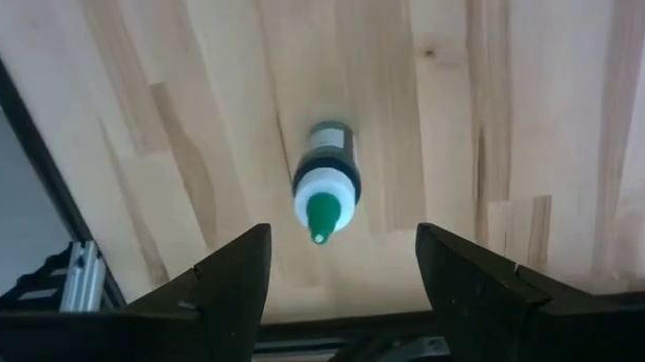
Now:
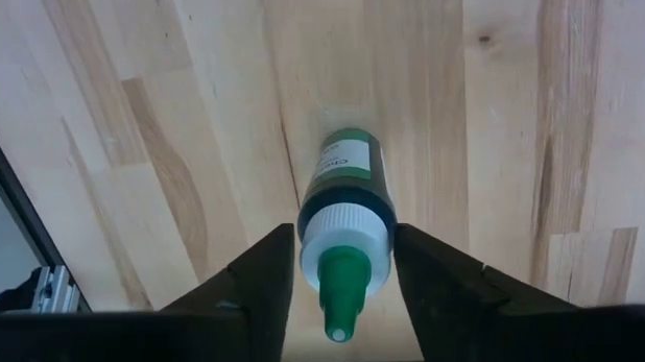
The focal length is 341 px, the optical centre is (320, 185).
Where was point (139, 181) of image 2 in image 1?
[160, 166]
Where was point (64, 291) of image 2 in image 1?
[93, 262]
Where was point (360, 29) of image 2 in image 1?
[336, 45]
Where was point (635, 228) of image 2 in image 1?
[549, 197]
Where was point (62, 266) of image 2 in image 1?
[91, 241]
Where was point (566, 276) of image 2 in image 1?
[502, 236]
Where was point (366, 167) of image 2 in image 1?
[340, 146]
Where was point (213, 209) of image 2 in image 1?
[221, 188]
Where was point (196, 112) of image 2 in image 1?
[209, 109]
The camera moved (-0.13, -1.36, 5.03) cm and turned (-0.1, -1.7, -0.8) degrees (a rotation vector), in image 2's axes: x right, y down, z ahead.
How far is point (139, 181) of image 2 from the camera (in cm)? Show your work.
In image 1: (160, 166)
Lens distortion: small
Without the rotation = (160, 166) rotated by (0.1, 1.7, 0.8) degrees = (172, 164)
Shift in x = 172 - 139 = 33 px
Pixels from centre = 172 - 320 = -148 px
Depth = (focal length * move right - pixels from centre * move ahead) / shift = (341 * (-0.13) - (-148) * 5.03) / 33 = (-44.33 - (-744.44)) / 33 = 700.11 / 33 = 21.2 cm
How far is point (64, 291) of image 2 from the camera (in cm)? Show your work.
In image 1: (93, 262)
Lens distortion: small
Without the rotation = (93, 262) rotated by (0.1, 1.7, 0.8) degrees = (106, 257)
Shift in x = 106 - 64 = 42 px
Pixels from centre = 106 - 320 = -214 px
Depth = (focal length * move right - pixels from centre * move ahead) / shift = (341 * (-0.13) - (-214) * 5.03) / 42 = (-44.33 - (-1076.42)) / 42 = 1032.09 / 42 = 24.6 cm
